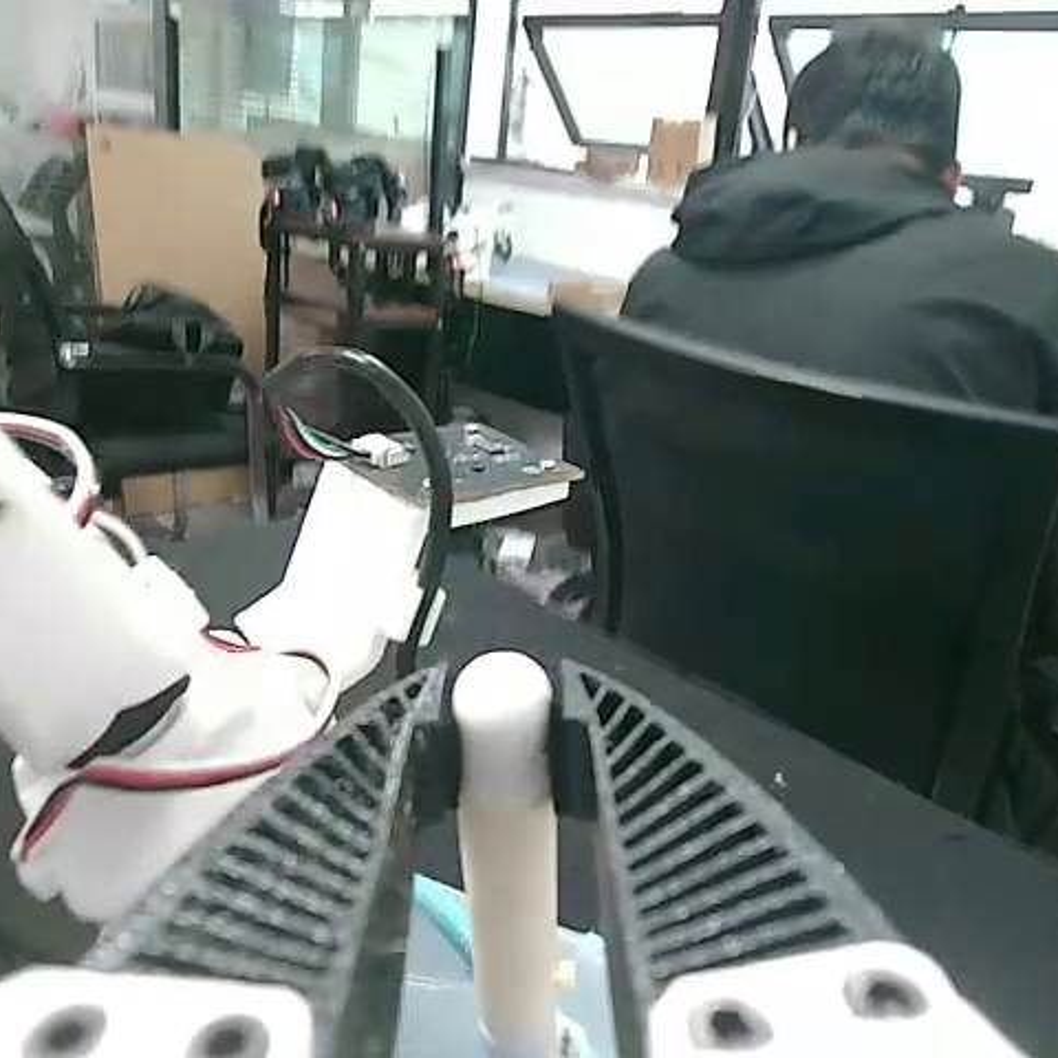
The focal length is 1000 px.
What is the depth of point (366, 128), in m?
2.916
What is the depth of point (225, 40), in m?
2.748
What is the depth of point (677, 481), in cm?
75.0
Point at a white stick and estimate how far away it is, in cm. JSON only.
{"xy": [505, 838], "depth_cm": 12.5}
